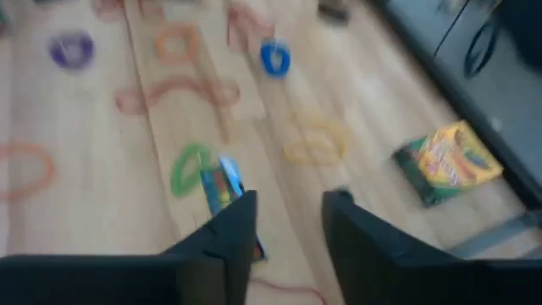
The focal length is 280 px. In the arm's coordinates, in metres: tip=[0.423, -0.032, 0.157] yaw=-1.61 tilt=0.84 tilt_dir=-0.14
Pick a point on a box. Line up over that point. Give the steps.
Box: pixel (446, 162)
Spot straight below the gripper: (261, 255)
Offset right in the image ≈ 0.204 m
Offset up in the image ≈ 0.098 m
Image right, in the arm's axes = (cos(yaw), sin(yaw)) = (cos(-1.61), sin(-1.61)) = (-0.039, -0.999)
Image up, in the arm's axes = (-sin(yaw), cos(yaw)) = (0.999, -0.039)
Move = offset right * image right + offset up * image up = 0.204 * (-0.039, -0.999) + 0.098 * (0.999, -0.039) = (0.090, -0.208) m
New position = tip + move = (0.423, -0.032) + (0.090, -0.208) = (0.513, -0.240) m
Distance to move = sqrt(0.090^2 + (-0.208)^2) = 0.227 m
Lined up before moving (within 0.02 m)? 0.227 >= 0.02, so no
